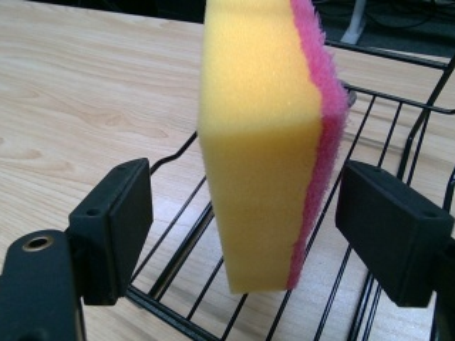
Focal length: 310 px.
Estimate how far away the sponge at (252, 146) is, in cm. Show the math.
True size ≈ 2.9 cm
Endpoints: (201, 146), (337, 146)
Size in pixels = 337 - 201 = 136 px
Depth = focal length · true size / size in pixels = 310 · 2.9 / 136 = 6.6 cm
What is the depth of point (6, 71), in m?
0.355
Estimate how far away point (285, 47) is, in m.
0.073
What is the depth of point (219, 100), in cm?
6.6
